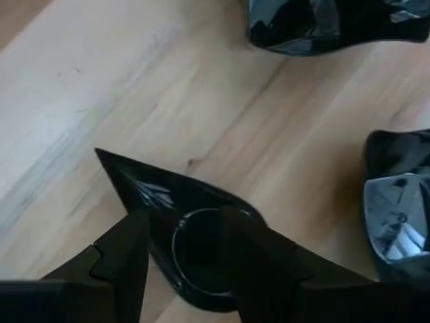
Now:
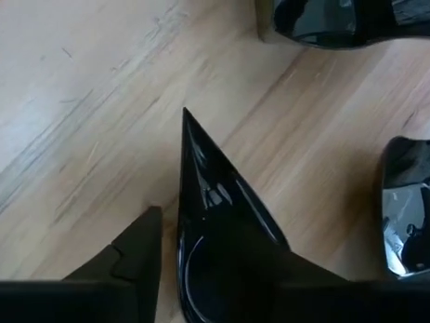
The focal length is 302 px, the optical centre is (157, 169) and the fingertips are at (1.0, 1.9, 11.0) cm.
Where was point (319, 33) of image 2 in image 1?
[297, 41]
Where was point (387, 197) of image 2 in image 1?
[371, 187]
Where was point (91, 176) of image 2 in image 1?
[100, 175]
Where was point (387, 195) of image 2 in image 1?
[371, 186]
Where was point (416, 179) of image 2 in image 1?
[402, 169]
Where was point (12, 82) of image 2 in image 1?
[33, 98]
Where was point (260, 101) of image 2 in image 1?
[250, 103]
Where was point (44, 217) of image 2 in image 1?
[61, 210]
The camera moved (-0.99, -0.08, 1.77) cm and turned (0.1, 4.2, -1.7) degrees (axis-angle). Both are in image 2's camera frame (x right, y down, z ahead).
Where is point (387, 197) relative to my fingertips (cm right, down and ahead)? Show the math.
In image 1: (371, 187)
Lens distortion: small
With the camera's turn undone = (371, 187) rotated by (-0.1, -4.2, 1.7) degrees = (339, 192)
Parallax in x = 339 - 387 = -48 px
Pixels from centre = 339 - 157 = 182 px
Depth = (focal length · move right - pixels from centre · move ahead) / parallax = (302 · (-0.99) - 182 · 1.77) / (-48) = (-298.98 - 322.14) / (-48) = -621.12 / (-48) = 12.9 cm
Right of the camera ≈ 10.0 cm
Down from the camera ≈ 1.2 cm
From the fingertips = (right, down, depth) - fingertips = (10.0, 1.2, 12.9) - (1.0, 1.9, 11.0) = (9.0, -0.7, 1.9) cm
Would closing now pinch that exact spot? no
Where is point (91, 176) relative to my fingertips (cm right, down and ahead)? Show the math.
In image 1: (100, 175)
Lens distortion: small
With the camera's turn undone = (100, 175) rotated by (-0.1, -4.2, 1.7) degrees = (77, 174)
Parallax in x = 77 - 91 = -14 px
Pixels from centre = 77 - 157 = -80 px
Depth = (focal length · move right - pixels from centre · move ahead) / parallax = (302 · (-0.99) - (-80) · 1.77) / (-14) = (-298.98 - (-141.6)) / (-14) = -157.38 / (-14) = 11.2 cm
Right of the camera = (x - centre x) · depth / focal length = (91 - 157) · 11.2 / 302 = -2.4 cm
Down from the camera = (y - centre y) · depth / focal length = (176 - 169) · 11.2 / 302 = 0.3 cm
From the fingertips = (right, down, depth) - fingertips = (-2.4, 0.3, 11.2) - (1.0, 1.9, 11.0) = (-3.4, -1.6, 0.2) cm
Would closing now pinch that exact spot? maybe
